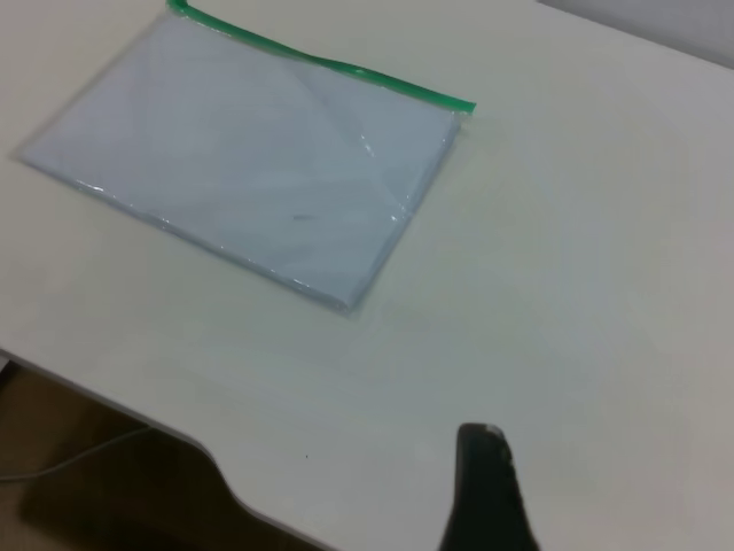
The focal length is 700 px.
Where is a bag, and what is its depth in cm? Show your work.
Pixel: (252, 161)
Endpoints: (107, 68), (415, 211)
Size in the image = √((415 - 107)² + (211 - 68)²) = 340 px
True size ≈ 31.3 cm
Depth = focal length × true size / size in the image = 700 × 31.3 / 340 = 64.4 cm
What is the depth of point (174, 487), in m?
1.229
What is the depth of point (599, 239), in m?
0.577
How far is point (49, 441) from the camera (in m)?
1.262
